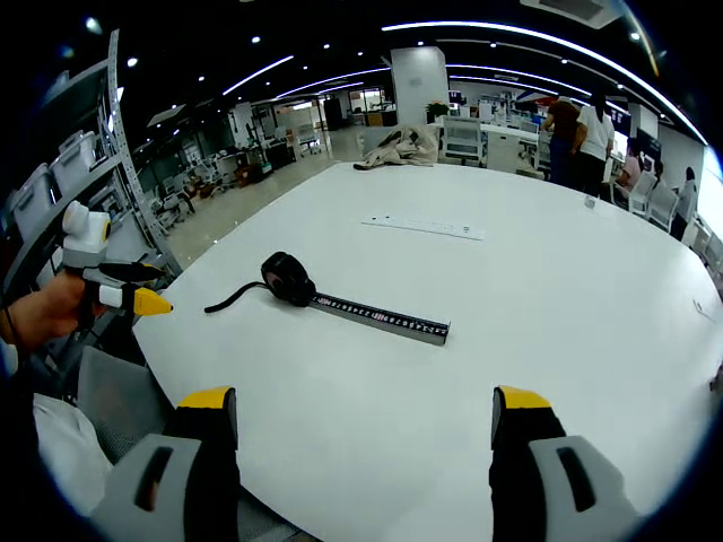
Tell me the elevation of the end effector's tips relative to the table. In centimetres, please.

Around 15.5 cm.

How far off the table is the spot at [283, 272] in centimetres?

Around 7.1 cm.

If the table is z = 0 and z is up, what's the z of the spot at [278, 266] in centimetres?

Around 8.0 cm.

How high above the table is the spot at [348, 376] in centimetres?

Around 0.0 cm.

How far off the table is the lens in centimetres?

Around 28.3 cm.

